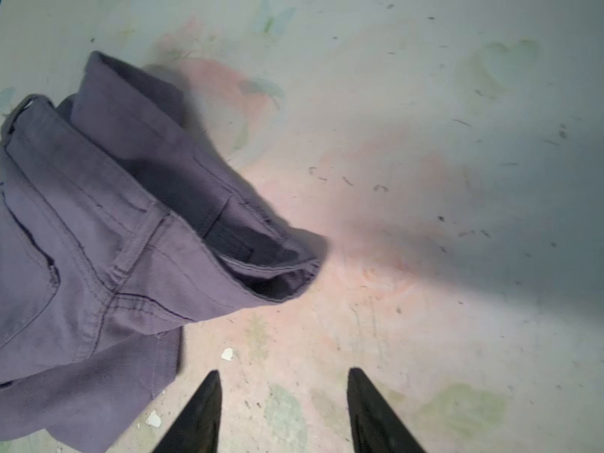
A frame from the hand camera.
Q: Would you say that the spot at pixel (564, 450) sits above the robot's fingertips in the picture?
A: no
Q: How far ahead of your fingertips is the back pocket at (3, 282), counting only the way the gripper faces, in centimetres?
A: 11.4
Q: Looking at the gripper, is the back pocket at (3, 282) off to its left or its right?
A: left
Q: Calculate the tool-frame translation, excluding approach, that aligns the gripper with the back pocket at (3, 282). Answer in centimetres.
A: left by 23.8; down by 4.6
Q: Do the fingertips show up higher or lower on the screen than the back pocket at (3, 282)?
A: lower
